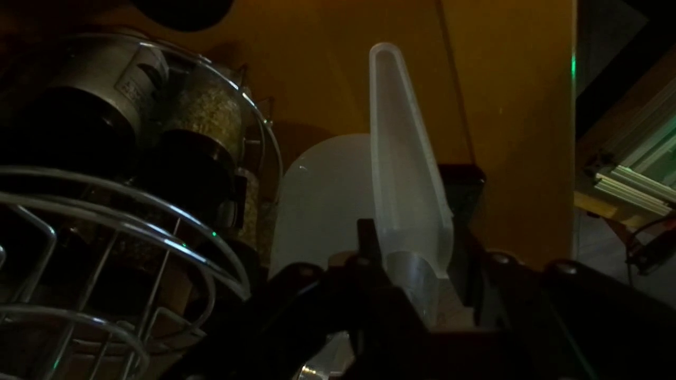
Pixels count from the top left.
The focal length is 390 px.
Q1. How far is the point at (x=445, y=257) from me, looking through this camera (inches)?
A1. That's 6 in.

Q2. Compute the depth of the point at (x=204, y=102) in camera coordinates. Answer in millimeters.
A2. Maybe 210 mm.

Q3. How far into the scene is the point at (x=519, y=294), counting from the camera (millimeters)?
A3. 100 mm from the camera.

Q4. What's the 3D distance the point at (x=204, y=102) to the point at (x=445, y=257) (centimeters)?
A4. Looks like 15 cm.

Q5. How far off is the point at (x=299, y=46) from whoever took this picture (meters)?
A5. Maybe 0.25 m.

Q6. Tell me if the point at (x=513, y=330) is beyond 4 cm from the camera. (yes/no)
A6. Yes

